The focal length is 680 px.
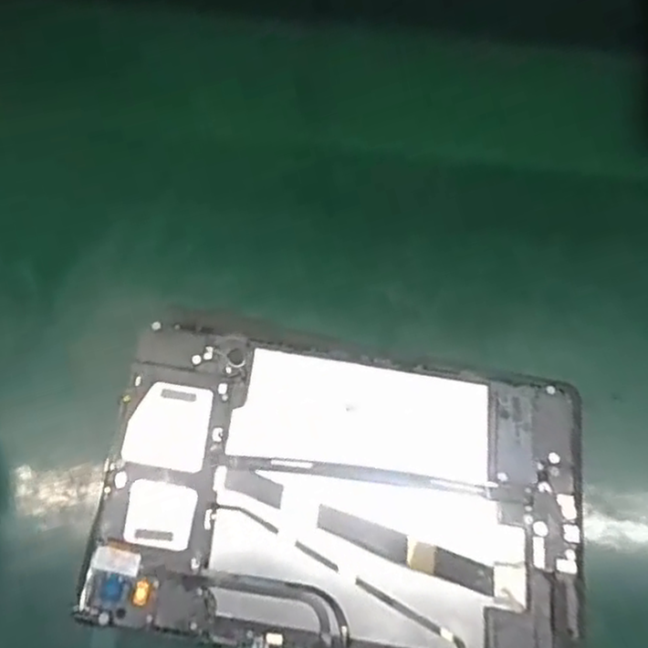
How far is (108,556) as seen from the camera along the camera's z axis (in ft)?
1.121

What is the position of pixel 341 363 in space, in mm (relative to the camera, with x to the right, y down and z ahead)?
(6, 20, 393)

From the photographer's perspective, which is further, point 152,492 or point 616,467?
point 616,467

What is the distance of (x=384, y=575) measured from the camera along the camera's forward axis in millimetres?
364

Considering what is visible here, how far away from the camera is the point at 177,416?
1.205ft

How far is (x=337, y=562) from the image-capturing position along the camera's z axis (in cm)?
36.1

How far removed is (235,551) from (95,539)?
0.070 metres

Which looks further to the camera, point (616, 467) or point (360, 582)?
point (616, 467)

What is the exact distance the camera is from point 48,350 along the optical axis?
38.7cm

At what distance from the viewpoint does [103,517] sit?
347mm

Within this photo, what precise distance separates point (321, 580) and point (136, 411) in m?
0.126

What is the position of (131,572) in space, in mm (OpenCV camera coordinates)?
(-97, 119, 342)

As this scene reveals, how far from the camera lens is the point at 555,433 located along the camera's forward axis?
393 millimetres

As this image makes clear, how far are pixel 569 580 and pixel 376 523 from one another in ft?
0.321

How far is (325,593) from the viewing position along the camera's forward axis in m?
0.356

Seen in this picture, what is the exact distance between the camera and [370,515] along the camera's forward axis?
1.209 ft

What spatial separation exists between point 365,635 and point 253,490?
0.276ft

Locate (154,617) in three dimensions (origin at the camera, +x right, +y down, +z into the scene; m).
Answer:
(-0.085, 0.138, 0.340)

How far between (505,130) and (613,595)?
0.926 ft

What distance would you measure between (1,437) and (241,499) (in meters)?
0.137
